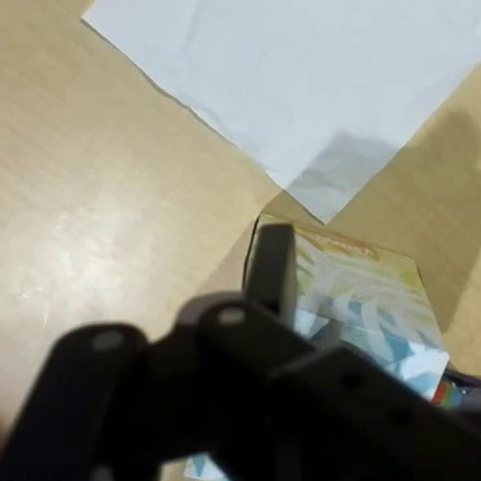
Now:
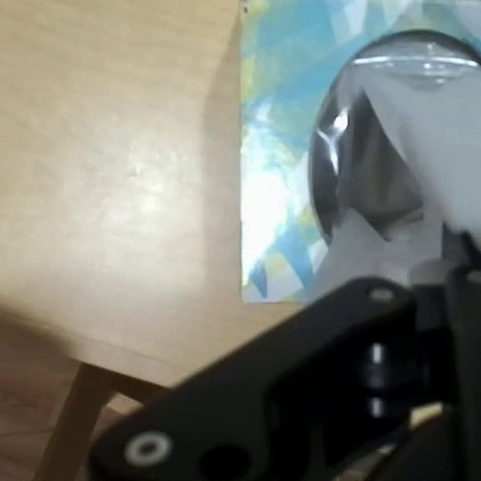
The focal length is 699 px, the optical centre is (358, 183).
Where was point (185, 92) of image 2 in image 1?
[176, 290]
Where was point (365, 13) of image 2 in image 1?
[311, 323]
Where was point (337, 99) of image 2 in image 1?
hidden
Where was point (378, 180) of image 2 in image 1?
hidden
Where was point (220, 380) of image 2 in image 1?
on the gripper
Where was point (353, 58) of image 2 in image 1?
hidden
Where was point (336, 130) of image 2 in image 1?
hidden
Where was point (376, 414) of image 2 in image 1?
on the gripper
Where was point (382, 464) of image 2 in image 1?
on the gripper
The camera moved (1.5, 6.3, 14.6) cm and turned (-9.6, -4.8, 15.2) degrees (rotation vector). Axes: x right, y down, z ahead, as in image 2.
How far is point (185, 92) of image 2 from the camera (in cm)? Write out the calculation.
Match in image 1: (176, 290)
Lens distortion: small
Corrected for the turn = (176, 290) rotated by (9.6, 4.8, -15.2) degrees = (257, 207)
Disparity in y = 207 - 92 = 115 px
Pixels from centre = 207 - 183 = 24 px
Depth = (focal length · move down - pixels from centre · move ahead) / disparity = (699 · 6.3 - 24 · 14.6) / 115 = (4403.7 - 350.4) / 115 = 4053.3 / 115 = 35.2 cm
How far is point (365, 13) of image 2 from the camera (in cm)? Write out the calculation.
Match in image 1: (311, 323)
Lens distortion: small
Corrected for the turn = (311, 323) rotated by (9.6, 4.8, -15.2) degrees = (392, 205)
Disparity in y = 205 - 13 = 192 px
Pixels from centre = 205 - 183 = 22 px
Depth = (focal length · move down - pixels from centre · move ahead) / disparity = (699 · 6.3 - 22 · 14.6) / 192 = (4403.7 - 321.2) / 192 = 4082.5 / 192 = 21.3 cm
